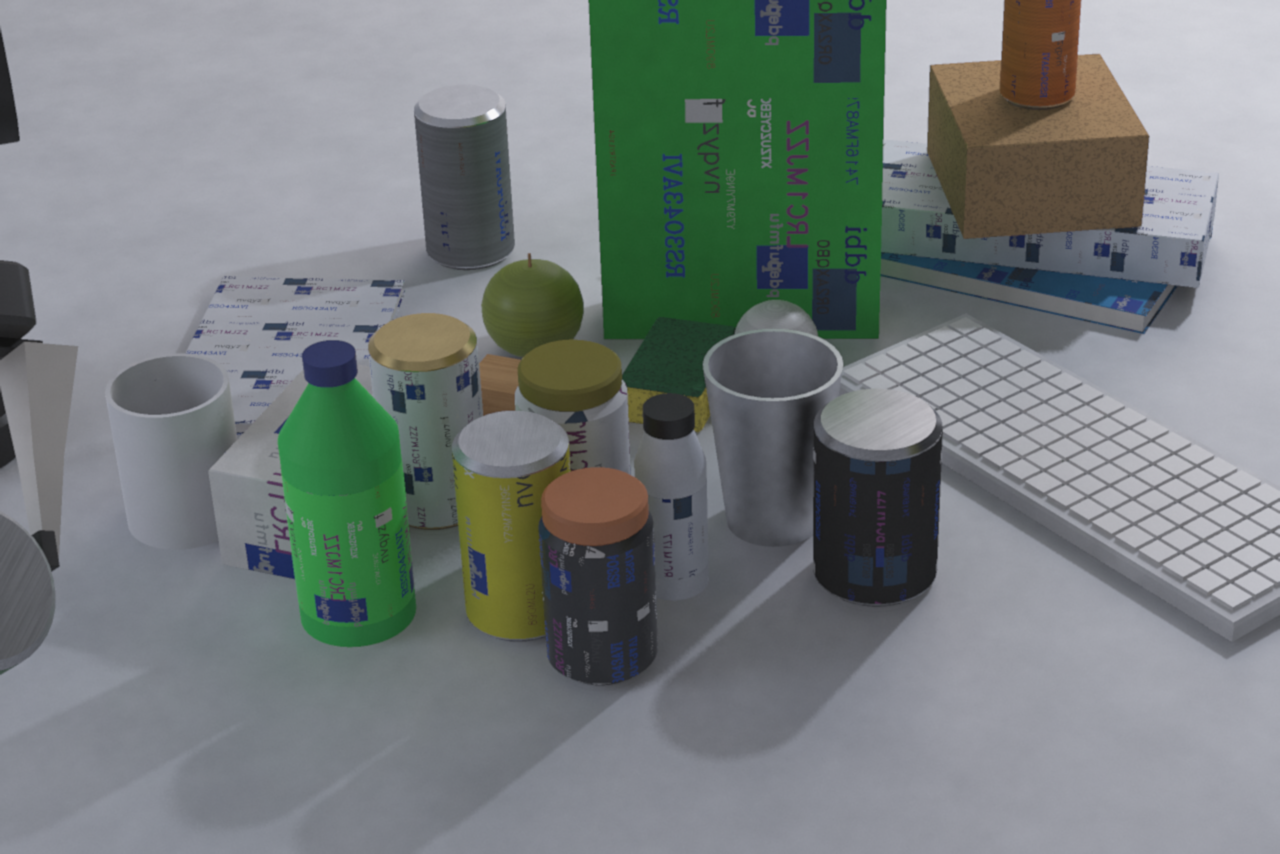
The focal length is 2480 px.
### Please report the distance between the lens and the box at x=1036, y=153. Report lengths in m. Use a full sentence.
Measured from the camera, the box at x=1036, y=153 is 1.7 m away.

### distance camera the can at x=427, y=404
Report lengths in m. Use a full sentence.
The can at x=427, y=404 is at a depth of 1.5 m.

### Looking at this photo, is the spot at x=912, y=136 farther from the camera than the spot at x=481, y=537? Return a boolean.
True

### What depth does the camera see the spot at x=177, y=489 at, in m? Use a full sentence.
The image puts the spot at x=177, y=489 at a depth of 1.5 m.

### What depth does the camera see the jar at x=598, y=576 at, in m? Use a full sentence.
The distance between the lens and the jar at x=598, y=576 is 1.4 m.

